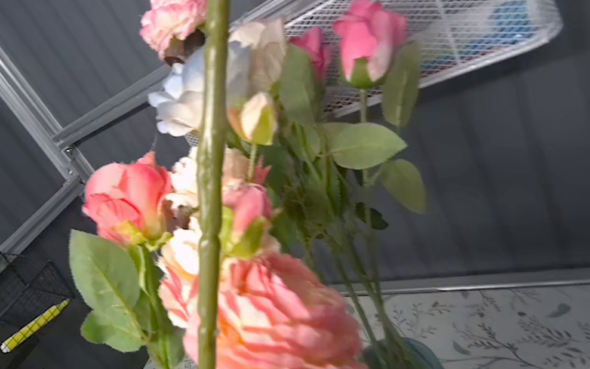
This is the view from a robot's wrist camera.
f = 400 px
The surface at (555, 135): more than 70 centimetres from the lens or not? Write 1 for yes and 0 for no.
0
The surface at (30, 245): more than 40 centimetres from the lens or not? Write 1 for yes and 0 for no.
1
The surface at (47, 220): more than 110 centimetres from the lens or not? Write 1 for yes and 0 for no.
0
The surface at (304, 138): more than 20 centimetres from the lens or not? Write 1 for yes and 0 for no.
1
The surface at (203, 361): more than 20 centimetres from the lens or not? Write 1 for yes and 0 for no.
0
